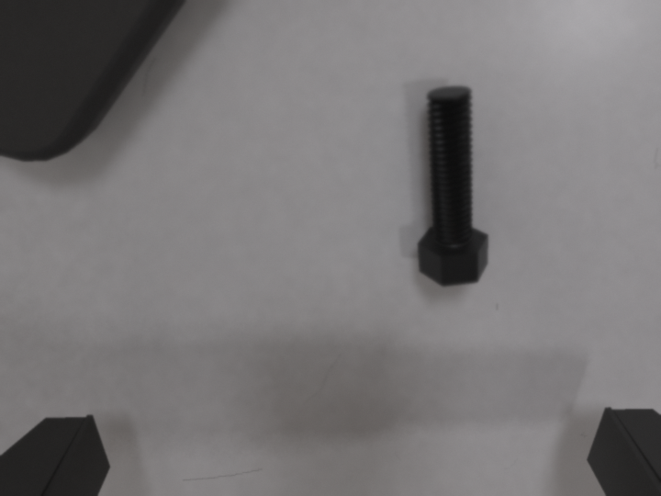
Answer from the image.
range to the bolt (inches): 3
pixel (44, 191) left/right from fingers (inches): 2 left
vertical aim offset for the bolt, gripper frame (inches): 2 up
TCP aim correction toward pixel (481, 174) (inches): 1 right / 2 up
Euclidean distance to pixel (105, 303) from fingertips (inches): 2
